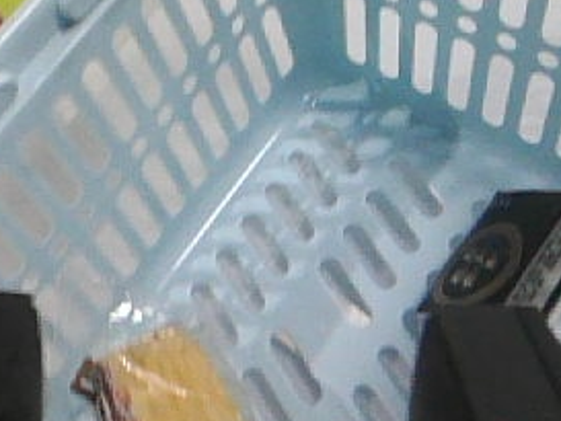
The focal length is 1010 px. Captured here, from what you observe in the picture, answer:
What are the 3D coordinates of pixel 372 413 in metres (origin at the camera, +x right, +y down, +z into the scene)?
(0.041, 0.090, 0.462)

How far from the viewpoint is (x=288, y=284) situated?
19.40 inches

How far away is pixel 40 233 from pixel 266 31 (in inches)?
5.94

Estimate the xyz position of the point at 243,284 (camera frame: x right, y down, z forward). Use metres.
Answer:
(-0.018, 0.036, 0.496)

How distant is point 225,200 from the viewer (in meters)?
0.51

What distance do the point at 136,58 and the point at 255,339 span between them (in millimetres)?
153

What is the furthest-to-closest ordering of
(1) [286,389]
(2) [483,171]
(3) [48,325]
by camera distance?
(2) [483,171] → (1) [286,389] → (3) [48,325]

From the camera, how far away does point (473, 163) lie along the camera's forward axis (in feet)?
1.67

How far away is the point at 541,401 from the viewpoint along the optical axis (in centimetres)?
9.7

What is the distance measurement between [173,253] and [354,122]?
0.12 m

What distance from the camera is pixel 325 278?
0.49 meters

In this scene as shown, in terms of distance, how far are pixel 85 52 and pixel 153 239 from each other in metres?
0.13

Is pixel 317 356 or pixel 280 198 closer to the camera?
pixel 317 356

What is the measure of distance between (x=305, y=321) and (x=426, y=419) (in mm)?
373

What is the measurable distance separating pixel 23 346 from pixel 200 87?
352 millimetres

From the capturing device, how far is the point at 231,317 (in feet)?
1.61

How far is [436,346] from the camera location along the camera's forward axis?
111mm

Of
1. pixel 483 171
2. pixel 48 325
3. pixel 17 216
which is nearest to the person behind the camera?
pixel 17 216

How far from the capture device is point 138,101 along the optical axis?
1.378 ft

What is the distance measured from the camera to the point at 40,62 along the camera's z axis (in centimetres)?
36.2

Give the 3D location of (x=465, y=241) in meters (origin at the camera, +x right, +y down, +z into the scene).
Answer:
(0.085, 0.014, 0.470)

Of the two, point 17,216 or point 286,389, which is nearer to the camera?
point 17,216

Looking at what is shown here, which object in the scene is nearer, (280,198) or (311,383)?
(311,383)
